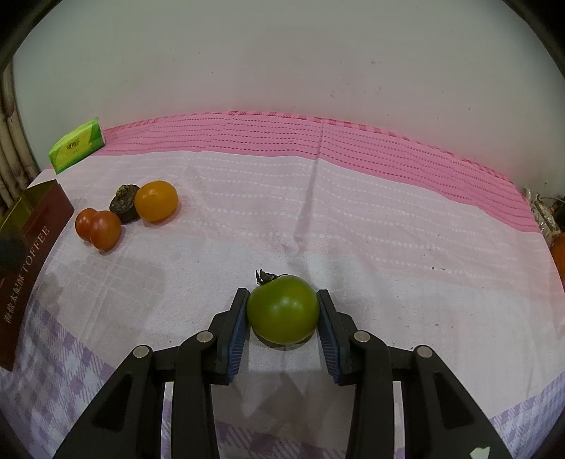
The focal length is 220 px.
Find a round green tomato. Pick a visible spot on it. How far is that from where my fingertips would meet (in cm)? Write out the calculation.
Where the fingertips would meet: pixel (282, 300), depth ≈ 12.9 cm
Round green tomato: pixel (283, 309), depth ≈ 9.3 cm
Forward = object depth - fingertip depth = 9.3 - 12.9 = -3.6 cm
Right of the fingertips ≈ 0.0 cm
Down from the fingertips ≈ -0.6 cm
Total distance = √(forward² + right² + down²) = √((-3.6)² + 0.0² + (-0.6)²) = 3.6 cm
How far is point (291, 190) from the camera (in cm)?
19.1
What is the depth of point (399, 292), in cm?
12.9
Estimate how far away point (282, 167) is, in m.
0.217
